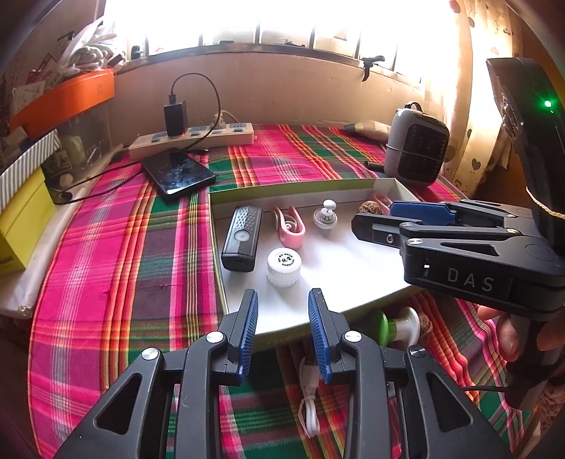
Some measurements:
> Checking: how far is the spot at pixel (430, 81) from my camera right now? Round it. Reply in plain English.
In this image, the depth of the spot at pixel (430, 81) is roughly 15 inches.
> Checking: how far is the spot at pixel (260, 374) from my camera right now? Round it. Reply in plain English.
In this image, the depth of the spot at pixel (260, 374) is roughly 5 inches.
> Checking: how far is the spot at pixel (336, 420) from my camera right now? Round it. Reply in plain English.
In this image, the depth of the spot at pixel (336, 420) is roughly 4 inches.
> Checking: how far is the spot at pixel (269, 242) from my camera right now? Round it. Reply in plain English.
In this image, the depth of the spot at pixel (269, 242) is roughly 8 inches.
